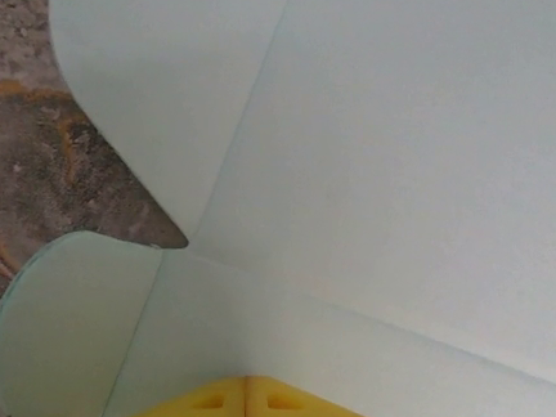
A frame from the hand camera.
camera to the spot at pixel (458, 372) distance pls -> 10.1 centimeters
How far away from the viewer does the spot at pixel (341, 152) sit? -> 9.4 centimeters
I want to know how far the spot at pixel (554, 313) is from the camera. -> 10.6 centimeters
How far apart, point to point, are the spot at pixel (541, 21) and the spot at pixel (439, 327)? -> 6.3 centimeters
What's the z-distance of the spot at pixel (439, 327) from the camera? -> 9.9 centimeters
